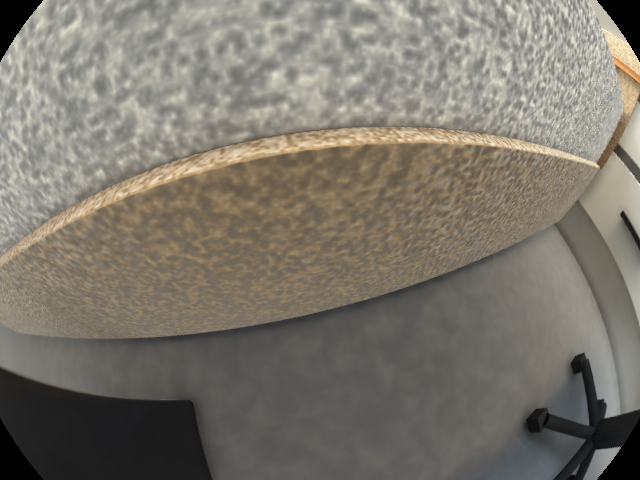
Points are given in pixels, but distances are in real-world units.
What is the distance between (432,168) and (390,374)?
35.5 centimetres

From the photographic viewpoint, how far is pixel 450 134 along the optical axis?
14.0 centimetres

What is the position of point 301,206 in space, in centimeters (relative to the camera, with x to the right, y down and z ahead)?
(-1.3, -2.3, 15.1)

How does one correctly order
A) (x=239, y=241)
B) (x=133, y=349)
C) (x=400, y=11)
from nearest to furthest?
(x=400, y=11), (x=239, y=241), (x=133, y=349)

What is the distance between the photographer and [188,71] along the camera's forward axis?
7.5cm

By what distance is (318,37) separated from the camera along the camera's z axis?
0.260 ft

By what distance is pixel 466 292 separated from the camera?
1.396 ft

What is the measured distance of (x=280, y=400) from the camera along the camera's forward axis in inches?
12.18

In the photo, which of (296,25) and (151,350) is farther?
(151,350)

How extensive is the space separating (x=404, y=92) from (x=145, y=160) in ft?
0.568

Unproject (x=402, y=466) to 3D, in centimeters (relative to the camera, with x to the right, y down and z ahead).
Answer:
(14.7, 40.3, 22.3)

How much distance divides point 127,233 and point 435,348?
0.492 meters

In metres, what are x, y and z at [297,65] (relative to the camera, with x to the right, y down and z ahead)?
(-0.012, -0.092, 0.091)

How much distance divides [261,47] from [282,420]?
18.04 inches

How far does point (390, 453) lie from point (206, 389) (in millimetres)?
355

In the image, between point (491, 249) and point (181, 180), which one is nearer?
point (181, 180)

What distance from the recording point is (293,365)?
349mm

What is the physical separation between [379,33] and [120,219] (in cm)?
19.9

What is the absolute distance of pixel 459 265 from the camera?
391mm

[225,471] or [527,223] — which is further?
[527,223]

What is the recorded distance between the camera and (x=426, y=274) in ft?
1.184

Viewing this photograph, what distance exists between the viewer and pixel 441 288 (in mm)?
434

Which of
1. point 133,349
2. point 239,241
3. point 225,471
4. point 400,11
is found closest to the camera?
point 400,11
